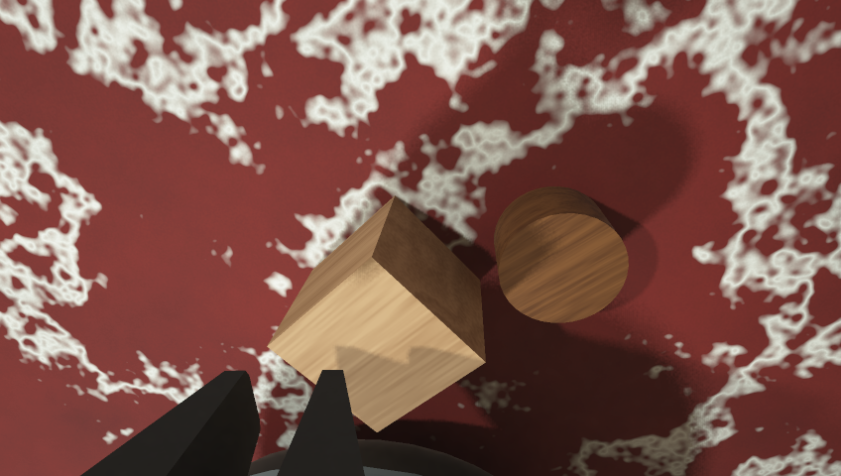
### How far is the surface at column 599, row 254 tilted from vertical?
90 deg

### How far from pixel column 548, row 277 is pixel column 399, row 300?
0.048 m

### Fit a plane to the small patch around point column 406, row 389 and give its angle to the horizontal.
0 deg

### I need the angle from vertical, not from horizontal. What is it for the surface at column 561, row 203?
0 deg

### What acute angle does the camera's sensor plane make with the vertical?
64 deg

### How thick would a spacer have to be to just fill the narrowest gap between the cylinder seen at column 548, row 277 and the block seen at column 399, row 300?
0.010 m

